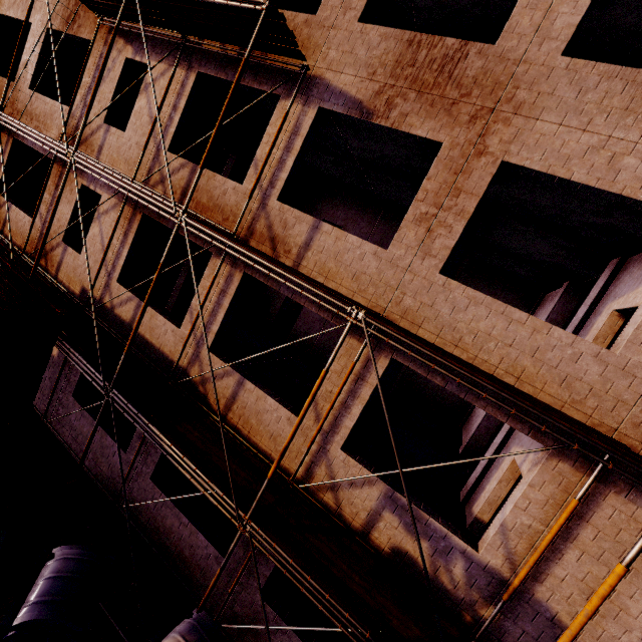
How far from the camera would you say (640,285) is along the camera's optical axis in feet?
21.2

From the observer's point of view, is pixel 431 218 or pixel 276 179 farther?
pixel 276 179

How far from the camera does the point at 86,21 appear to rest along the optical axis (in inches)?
412

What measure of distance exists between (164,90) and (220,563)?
12.4 m

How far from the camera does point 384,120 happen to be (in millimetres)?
6469

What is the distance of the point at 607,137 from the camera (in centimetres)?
505

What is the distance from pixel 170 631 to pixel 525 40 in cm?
1168

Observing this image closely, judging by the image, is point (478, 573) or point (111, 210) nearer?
point (478, 573)

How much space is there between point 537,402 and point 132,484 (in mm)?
9940

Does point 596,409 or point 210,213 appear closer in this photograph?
point 596,409

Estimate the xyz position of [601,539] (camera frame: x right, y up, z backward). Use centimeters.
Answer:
(429, -334, -491)

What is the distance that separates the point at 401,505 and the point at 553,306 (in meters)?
9.89

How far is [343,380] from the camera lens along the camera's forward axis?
6.34 metres

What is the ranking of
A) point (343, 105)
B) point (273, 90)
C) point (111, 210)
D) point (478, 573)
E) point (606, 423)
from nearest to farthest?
point (606, 423), point (478, 573), point (343, 105), point (273, 90), point (111, 210)

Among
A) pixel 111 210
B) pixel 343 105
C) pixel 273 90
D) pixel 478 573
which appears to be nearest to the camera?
pixel 478 573

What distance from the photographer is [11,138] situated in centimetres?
1205

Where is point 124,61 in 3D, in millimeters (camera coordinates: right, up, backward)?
(-5914, 7819, -9680)

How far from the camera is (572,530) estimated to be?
5055 millimetres

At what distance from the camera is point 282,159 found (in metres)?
7.38

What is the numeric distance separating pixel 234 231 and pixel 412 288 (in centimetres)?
430

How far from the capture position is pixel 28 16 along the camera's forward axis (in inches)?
340

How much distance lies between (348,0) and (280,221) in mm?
4846

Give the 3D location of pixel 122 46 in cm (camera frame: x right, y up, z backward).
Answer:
(-600, 831, -972)
